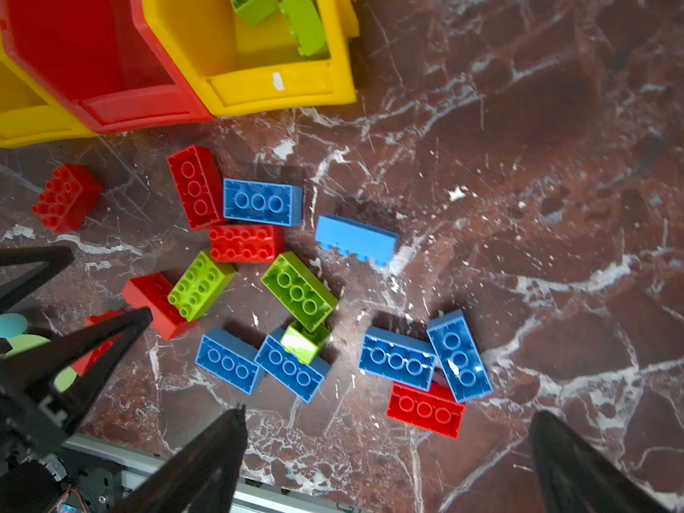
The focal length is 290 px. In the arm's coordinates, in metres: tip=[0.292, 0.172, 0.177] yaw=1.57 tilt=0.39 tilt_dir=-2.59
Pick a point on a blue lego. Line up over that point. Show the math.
Blue lego: at (449, 334)
Going straight down, the gripper lands at: (420, 292)
Gap right in the picture ≈ 0.025 m
Gap up in the picture ≈ -0.027 m
Picture right, in the arm's axes = (cos(yaw), sin(yaw)) = (cos(1.57), sin(1.57)) = (0.001, 1.000)
Picture up, in the arm's axes = (-sin(yaw), cos(yaw)) = (-1.000, 0.001)
Move = gap right × picture right + gap up × picture up = 0.025 × (0.001, 1.000) + (-0.027) × (-1.000, 0.001) = (0.027, 0.025) m
Target = tip + move = (0.292, 0.172) + (0.027, 0.025) = (0.319, 0.197) m
Distance to move = √(0.027² + 0.025²) = 0.037 m
Lined up already (within 0.02 m)? 0.037 ≥ 0.02, so no
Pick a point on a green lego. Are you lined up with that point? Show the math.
Green lego: at (207, 276)
Going straight down, the gripper lands at: (420, 292)
Gap right in the picture ≈ -0.198 m
Gap up in the picture ≈ 0.011 m
Picture right, in the arm's axes = (cos(yaw), sin(yaw)) = (cos(1.57), sin(1.57)) = (0.001, 1.000)
Picture up, in the arm's axes = (-sin(yaw), cos(yaw)) = (-1.000, 0.001)
Move = gap right × picture right + gap up × picture up = -0.198 × (0.001, 1.000) + 0.011 × (-1.000, 0.001) = (-0.011, -0.198) m
Target = tip + move = (0.292, 0.172) + (-0.011, -0.198) = (0.281, -0.026) m
Distance to move = √((-0.011)² + (-0.198)²) = 0.198 m
Lined up (within 0.02 m)? 0.198 ≥ 0.02, so no
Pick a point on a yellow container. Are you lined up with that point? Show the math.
Yellow container: at (207, 38)
Going straight down, the gripper lands at: (420, 292)
Gap right in the picture ≈ -0.159 m
Gap up in the picture ≈ 0.188 m
Picture right, in the arm's axes = (cos(yaw), sin(yaw)) = (cos(1.57), sin(1.57)) = (0.001, 1.000)
Picture up, in the arm's axes = (-sin(yaw), cos(yaw)) = (-1.000, 0.001)
Move = gap right × picture right + gap up × picture up = -0.159 × (0.001, 1.000) + 0.188 × (-1.000, 0.001) = (-0.188, -0.159) m
Target = tip + move = (0.292, 0.172) + (-0.188, -0.159) = (0.104, 0.013) m
Distance to move = √((-0.188)² + (-0.159)²) = 0.246 m
Lined up (within 0.02 m)? 0.246 ≥ 0.02, so no
